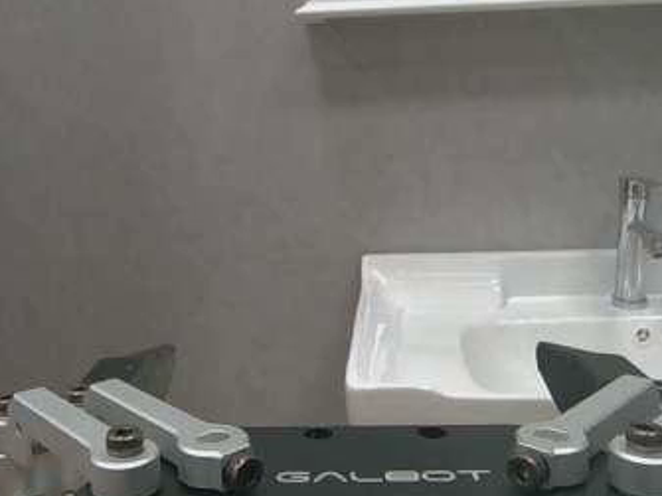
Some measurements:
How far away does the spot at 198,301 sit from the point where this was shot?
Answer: 1.26 m
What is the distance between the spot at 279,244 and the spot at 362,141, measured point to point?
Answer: 0.21 m
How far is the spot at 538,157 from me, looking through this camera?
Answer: 1.16 m
